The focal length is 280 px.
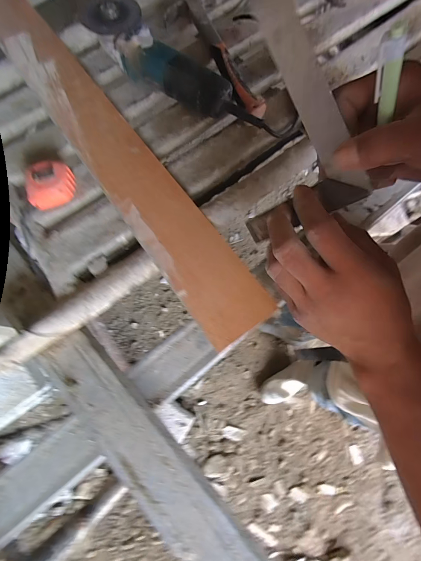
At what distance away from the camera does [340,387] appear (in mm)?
473

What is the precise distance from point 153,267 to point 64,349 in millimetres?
178

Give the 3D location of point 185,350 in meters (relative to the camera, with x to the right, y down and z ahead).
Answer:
(-0.038, 0.110, 0.433)

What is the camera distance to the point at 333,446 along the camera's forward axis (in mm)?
1182

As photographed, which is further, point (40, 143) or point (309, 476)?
point (309, 476)

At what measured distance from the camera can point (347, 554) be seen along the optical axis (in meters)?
1.08

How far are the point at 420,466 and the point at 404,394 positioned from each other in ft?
0.19

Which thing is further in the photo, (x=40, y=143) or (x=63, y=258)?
(x=40, y=143)

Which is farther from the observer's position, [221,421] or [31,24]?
[221,421]

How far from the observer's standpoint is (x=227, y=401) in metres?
1.21

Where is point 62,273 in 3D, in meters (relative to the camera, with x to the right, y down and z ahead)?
(-0.213, -0.010, 0.399)

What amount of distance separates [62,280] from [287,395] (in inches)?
42.60

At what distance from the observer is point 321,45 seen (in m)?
0.53

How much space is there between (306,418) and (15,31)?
1.49 metres

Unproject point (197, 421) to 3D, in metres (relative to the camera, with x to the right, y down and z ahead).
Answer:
(-0.057, 0.596, 1.177)

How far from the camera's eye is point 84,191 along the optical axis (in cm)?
44.4

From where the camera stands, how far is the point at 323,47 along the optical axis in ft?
1.75

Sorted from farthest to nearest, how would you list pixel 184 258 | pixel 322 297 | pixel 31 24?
pixel 31 24
pixel 184 258
pixel 322 297

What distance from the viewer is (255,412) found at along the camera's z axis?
1.20 meters

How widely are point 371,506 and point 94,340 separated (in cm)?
138.8

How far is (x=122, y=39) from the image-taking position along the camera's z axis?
1.460 feet

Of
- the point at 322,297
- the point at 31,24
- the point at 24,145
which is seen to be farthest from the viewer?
the point at 31,24

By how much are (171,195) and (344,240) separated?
0.933 ft
